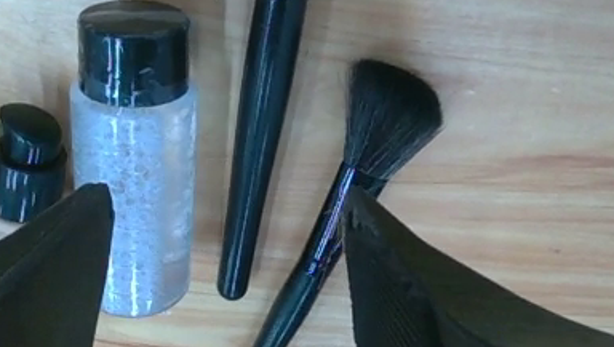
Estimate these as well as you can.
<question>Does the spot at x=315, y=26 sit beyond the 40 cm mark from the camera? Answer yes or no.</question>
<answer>no</answer>
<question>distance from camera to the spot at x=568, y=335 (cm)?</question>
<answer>7.7 cm</answer>
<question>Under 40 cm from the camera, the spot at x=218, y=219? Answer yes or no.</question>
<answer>yes</answer>
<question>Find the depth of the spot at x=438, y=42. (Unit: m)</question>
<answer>0.194 m</answer>
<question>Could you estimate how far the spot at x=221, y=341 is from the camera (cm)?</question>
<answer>25.8 cm</answer>
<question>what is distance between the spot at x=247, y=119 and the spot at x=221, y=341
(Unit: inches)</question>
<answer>3.8 in</answer>
